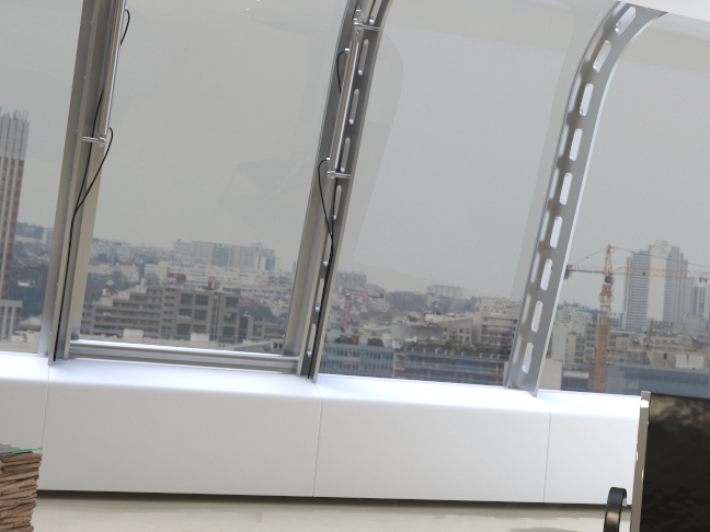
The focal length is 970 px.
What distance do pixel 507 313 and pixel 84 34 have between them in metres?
3.24

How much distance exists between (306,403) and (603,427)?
2.04m

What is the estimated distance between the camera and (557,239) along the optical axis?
6.53m

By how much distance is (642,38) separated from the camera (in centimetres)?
615

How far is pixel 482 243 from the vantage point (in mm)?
6416

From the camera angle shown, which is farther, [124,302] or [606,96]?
[606,96]

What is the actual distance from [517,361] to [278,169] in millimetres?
2169

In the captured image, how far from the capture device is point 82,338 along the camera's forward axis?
5860 mm

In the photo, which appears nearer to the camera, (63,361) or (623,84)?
(63,361)

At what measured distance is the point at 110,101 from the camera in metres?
5.24

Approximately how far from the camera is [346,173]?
19.0 feet

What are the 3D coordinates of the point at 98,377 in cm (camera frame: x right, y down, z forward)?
(-143, 62, 549)

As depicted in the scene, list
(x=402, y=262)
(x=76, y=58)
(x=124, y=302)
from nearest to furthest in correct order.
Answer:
(x=76, y=58)
(x=124, y=302)
(x=402, y=262)

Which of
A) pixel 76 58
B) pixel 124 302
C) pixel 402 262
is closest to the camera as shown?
pixel 76 58

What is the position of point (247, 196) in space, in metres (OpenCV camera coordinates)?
(-0.65, -0.42, 5.90)

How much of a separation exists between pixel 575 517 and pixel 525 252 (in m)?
1.74

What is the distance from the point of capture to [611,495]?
3150 millimetres

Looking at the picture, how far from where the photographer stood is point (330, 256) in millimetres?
5877

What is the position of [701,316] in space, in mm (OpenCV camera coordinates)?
(2546, 374, 7066)

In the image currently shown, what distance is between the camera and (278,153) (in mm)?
5881

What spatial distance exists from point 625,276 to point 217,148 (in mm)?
3002

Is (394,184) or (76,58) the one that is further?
(394,184)

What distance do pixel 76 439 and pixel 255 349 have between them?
1.27 metres
